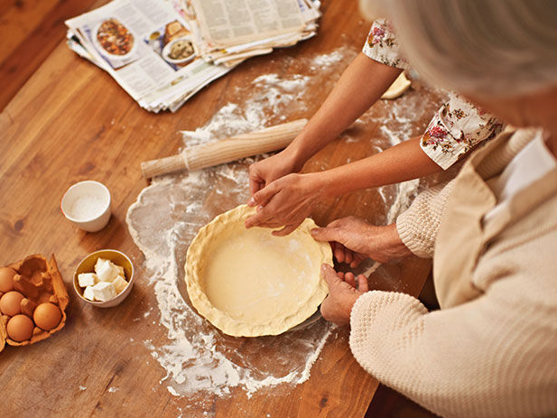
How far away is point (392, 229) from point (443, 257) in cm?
36

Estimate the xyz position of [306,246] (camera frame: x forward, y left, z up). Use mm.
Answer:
(1336, -78, -106)

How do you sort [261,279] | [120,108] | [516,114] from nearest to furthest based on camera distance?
[516,114], [261,279], [120,108]

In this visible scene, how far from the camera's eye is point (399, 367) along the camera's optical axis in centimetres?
96

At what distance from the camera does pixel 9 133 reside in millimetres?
1522

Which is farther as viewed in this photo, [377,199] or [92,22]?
[92,22]

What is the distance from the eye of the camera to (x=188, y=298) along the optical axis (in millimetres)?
1275

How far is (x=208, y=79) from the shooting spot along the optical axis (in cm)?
163

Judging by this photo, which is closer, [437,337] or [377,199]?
[437,337]

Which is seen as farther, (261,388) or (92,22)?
(92,22)

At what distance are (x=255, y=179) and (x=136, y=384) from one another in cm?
61

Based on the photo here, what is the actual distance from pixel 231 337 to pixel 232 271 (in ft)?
0.59

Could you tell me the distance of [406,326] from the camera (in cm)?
101

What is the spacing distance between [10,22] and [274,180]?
2.28 metres

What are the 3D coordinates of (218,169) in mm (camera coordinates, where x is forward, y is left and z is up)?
(1477, 182, 122)

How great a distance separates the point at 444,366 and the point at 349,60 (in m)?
1.15

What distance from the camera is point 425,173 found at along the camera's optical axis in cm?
125

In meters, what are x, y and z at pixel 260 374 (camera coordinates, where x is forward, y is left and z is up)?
(1.17, 0.04, -0.40)

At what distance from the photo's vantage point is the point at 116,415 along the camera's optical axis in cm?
114

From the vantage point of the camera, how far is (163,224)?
139cm

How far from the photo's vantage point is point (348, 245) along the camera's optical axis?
1274 mm

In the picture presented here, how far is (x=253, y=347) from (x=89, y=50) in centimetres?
116

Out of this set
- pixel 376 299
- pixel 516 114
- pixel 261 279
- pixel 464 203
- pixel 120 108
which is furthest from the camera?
pixel 120 108
